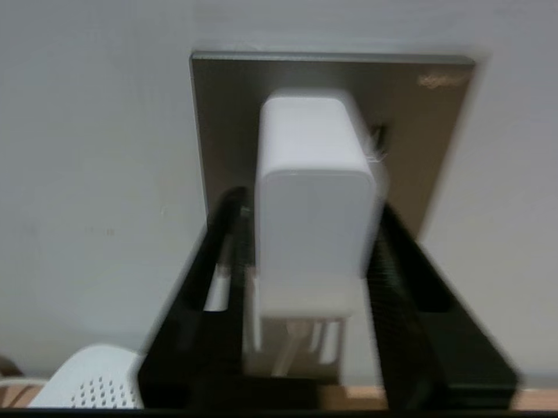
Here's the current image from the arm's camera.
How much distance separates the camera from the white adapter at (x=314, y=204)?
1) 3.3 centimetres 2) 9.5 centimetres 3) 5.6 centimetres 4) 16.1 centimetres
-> 2)
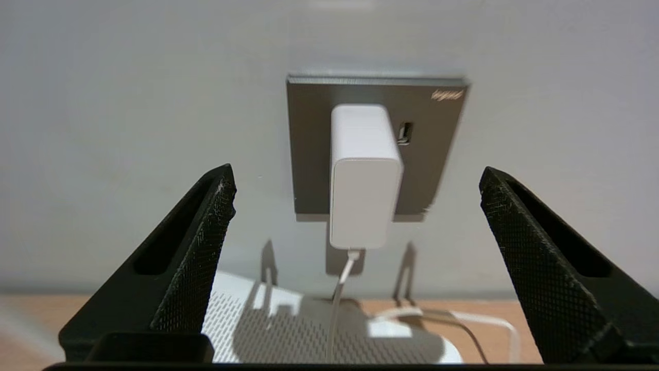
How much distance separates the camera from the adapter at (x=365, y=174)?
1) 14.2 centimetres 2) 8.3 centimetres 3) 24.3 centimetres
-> 1)
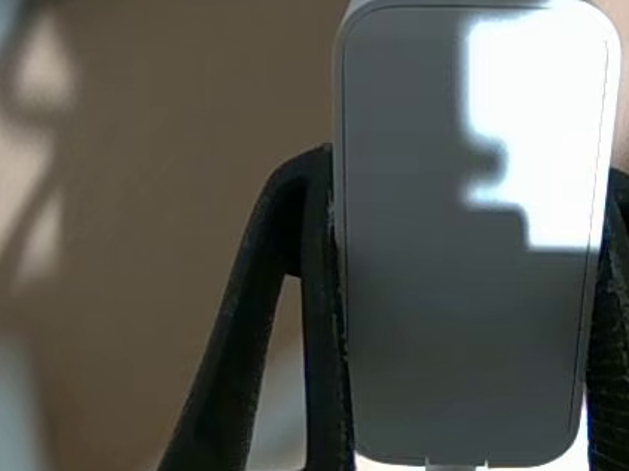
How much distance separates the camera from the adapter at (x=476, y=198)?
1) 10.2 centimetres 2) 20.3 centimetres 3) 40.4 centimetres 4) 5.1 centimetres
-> 1)
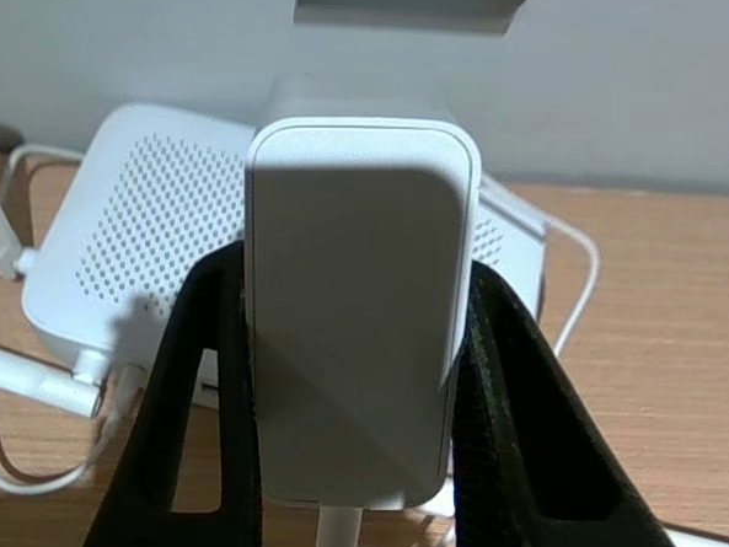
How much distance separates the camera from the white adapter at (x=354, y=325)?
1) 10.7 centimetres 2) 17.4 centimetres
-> 1)
